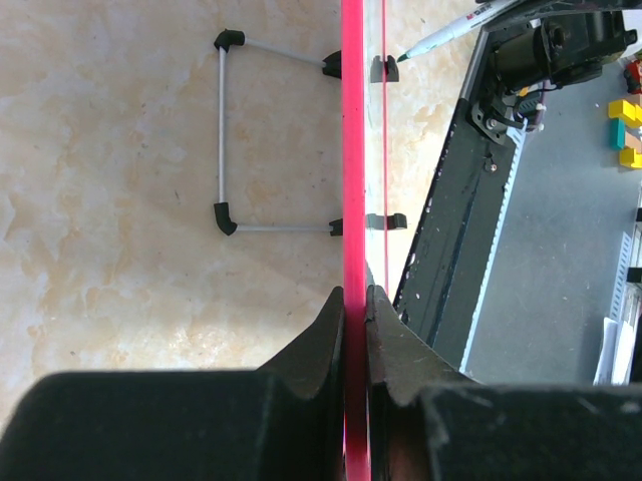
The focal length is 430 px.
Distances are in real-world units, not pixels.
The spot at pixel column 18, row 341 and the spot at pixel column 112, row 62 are 18.6cm apart.
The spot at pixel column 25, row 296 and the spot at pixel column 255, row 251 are 15.0cm apart.
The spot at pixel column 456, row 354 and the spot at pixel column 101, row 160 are 39.2cm apart.
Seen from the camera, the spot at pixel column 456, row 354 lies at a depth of 47.8cm.
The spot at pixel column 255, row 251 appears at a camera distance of 35.4cm.
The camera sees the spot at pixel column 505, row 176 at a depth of 54.0cm.
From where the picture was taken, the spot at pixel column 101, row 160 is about 29.6cm away.
